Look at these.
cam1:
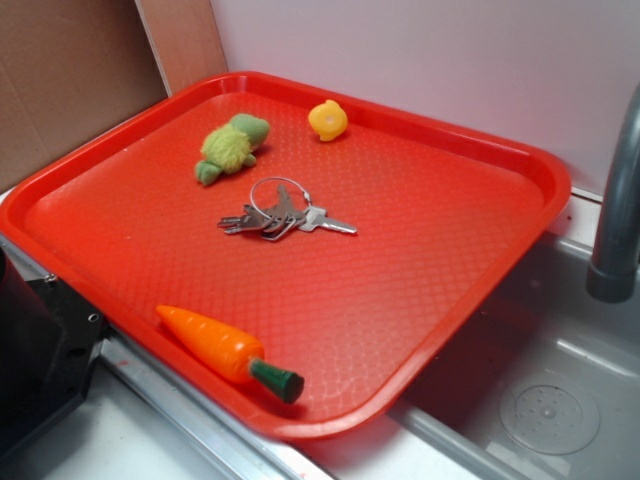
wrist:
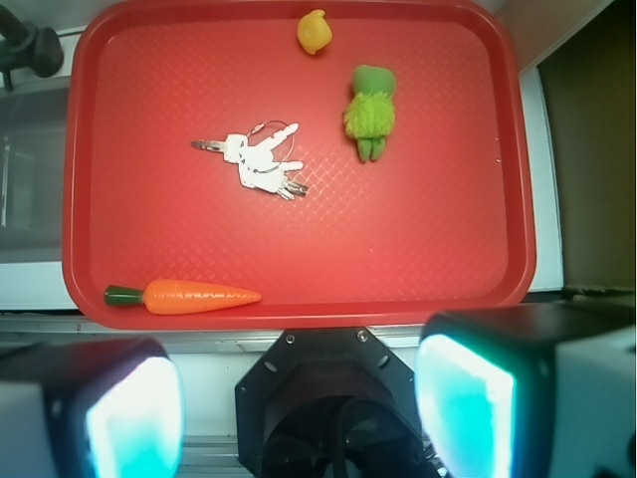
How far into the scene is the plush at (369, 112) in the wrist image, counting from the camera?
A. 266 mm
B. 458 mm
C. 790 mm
A
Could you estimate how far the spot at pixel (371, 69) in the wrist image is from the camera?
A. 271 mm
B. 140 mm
A
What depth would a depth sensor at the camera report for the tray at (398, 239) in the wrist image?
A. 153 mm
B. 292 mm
B
